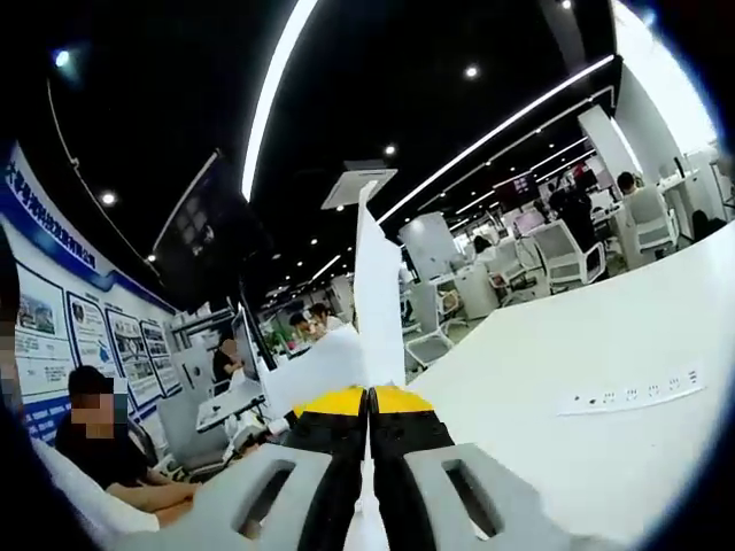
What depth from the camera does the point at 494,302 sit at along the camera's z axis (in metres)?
3.38

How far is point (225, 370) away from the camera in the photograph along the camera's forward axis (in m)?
2.83

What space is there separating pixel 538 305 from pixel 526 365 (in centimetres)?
40.8

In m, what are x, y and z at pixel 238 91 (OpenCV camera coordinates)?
(-1.093, -1.586, 1.352)

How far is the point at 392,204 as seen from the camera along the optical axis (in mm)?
5148

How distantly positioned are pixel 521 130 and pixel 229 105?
511.7 cm

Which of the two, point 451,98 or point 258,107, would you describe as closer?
point 258,107

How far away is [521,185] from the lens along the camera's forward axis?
2.25 m

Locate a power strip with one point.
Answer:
(632, 392)

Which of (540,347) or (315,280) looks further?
(315,280)

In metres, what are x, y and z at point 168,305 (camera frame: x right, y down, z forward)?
(-4.302, 0.585, 3.876)

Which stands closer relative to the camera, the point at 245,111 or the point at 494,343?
the point at 494,343

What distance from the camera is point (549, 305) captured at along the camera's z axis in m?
0.66

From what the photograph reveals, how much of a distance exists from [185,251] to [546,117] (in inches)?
222.24

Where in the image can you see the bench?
(598, 344)

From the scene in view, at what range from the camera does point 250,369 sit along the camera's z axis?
66.6 cm

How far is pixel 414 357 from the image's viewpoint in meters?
1.78

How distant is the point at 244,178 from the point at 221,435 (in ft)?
7.42

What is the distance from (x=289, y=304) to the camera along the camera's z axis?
5.73 metres
